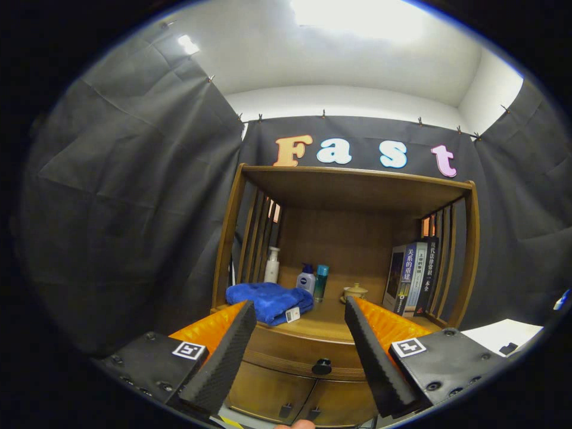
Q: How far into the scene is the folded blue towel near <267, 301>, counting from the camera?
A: About 0.372 m
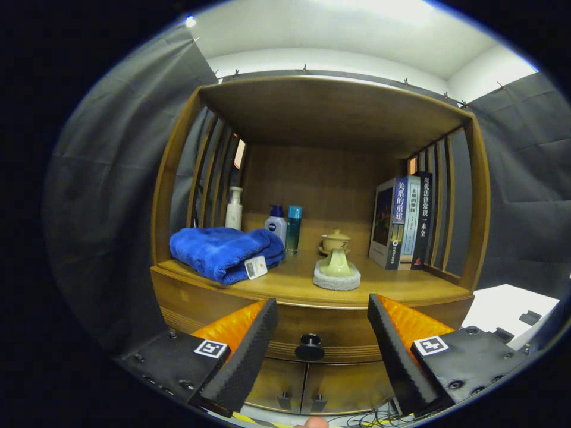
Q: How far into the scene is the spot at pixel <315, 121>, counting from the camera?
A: About 0.426 m
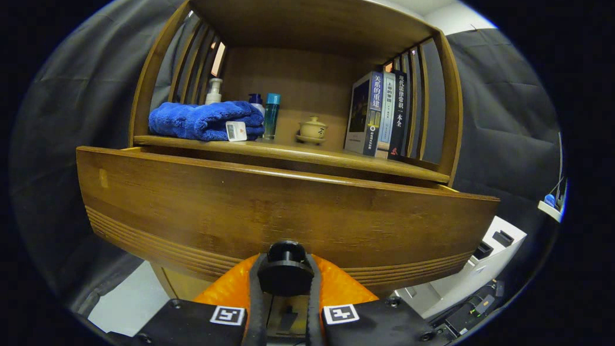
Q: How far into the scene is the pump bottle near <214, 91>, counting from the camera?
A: About 0.454 m
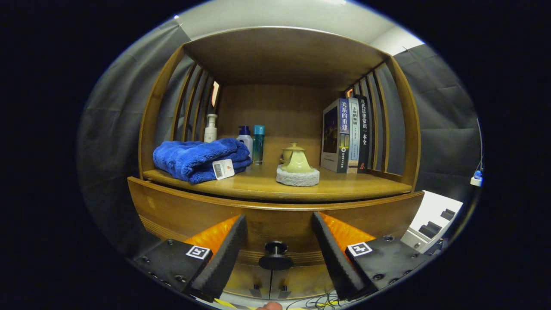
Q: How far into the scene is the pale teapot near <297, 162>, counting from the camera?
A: About 0.238 m
